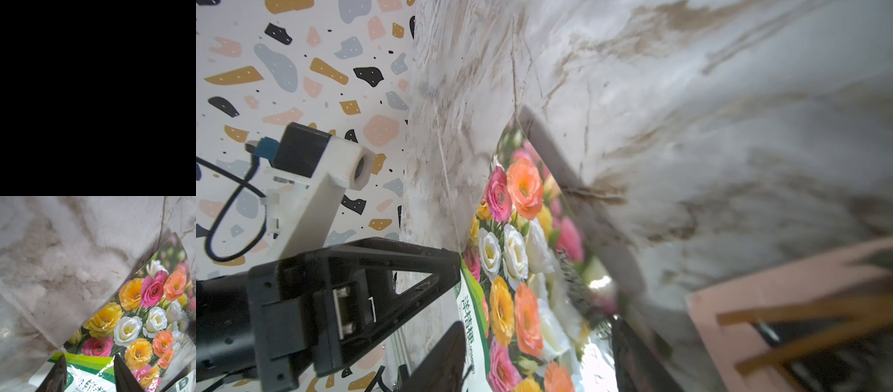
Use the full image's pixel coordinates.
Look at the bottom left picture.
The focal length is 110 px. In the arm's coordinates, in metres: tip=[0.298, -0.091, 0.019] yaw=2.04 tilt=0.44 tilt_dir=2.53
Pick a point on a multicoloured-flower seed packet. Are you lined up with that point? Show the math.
Multicoloured-flower seed packet: at (139, 314)
Spot straight below the gripper: (90, 360)
Error right in the image: about 0.047 m
Error up in the image: about 0.033 m
Image right, in the arm's axes = (cos(yaw), sin(yaw)) = (cos(2.04), sin(2.04)) = (-0.452, 0.892)
Image up, in the arm's axes = (-sin(yaw), cos(yaw)) = (-0.892, -0.452)
Move = error right * image right + error up * image up = 0.047 * (-0.452, 0.892) + 0.033 * (-0.892, -0.452) = (-0.051, 0.027) m
Target = tip + move = (0.298, -0.091) + (-0.051, 0.027) = (0.247, -0.064) m
Length of the move = sqrt((-0.051)^2 + 0.027^2) = 0.058 m
Lined up (within 0.02 m)? 0.058 >= 0.02, so no
